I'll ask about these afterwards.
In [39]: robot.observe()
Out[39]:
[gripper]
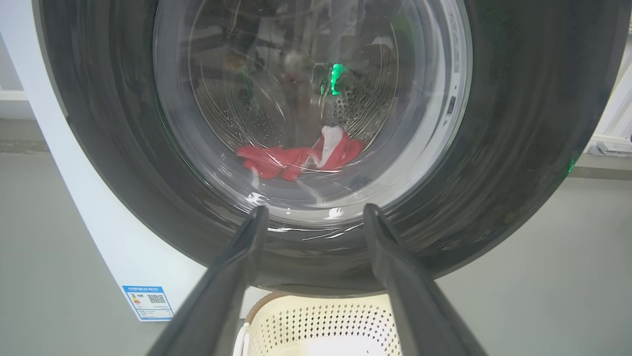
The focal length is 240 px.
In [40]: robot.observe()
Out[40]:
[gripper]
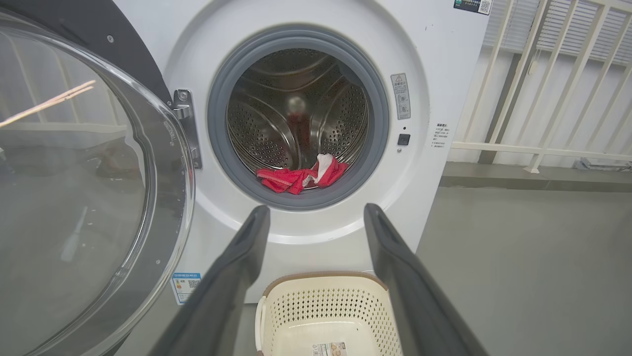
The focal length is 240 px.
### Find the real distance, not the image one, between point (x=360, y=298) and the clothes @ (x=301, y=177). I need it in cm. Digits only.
34.0

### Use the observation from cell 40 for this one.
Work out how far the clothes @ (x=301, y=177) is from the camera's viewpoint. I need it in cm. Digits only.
57.0

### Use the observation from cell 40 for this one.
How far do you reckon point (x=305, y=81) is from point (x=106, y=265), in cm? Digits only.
65.3

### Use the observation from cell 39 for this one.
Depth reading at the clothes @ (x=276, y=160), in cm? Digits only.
38.7

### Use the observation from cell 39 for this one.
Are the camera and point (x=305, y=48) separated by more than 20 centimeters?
Yes.

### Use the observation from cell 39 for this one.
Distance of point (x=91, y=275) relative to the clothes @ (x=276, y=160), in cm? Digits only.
59.4

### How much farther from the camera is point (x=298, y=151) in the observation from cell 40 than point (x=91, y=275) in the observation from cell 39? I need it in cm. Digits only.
25.5

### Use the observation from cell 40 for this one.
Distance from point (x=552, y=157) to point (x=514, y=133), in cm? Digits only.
36.4

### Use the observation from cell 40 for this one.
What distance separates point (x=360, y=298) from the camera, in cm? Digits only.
60.6

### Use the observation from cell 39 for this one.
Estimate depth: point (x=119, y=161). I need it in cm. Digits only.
26.1

